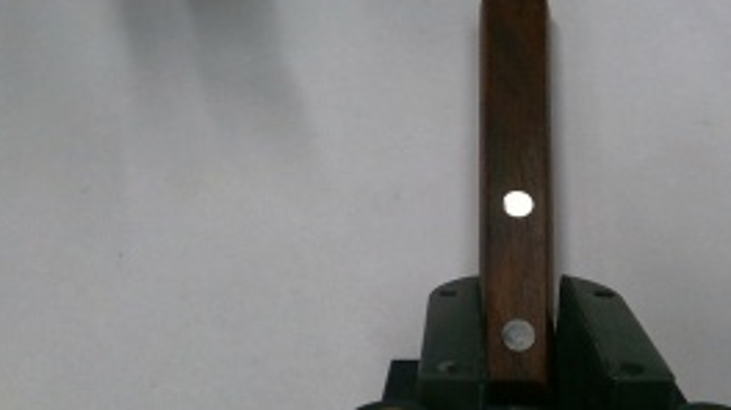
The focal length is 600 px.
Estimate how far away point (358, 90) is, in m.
0.14
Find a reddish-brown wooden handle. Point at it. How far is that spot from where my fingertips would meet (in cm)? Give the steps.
Where the fingertips would meet: pixel (506, 318), depth ~ 11.2 cm
Reddish-brown wooden handle: pixel (513, 12), depth ~ 11.8 cm
Forward = object depth - fingertip depth = 11.8 - 11.2 = 0.6 cm
Right of the fingertips ~ 0.2 cm
Down from the fingertips ~ -6.0 cm
Total distance = sqrt(forward**2 + right**2 + down**2) = sqrt(0.6**2 + 0.2**2 + (-6.0)**2) = 6.0 cm
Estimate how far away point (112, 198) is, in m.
0.13
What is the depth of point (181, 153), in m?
0.14
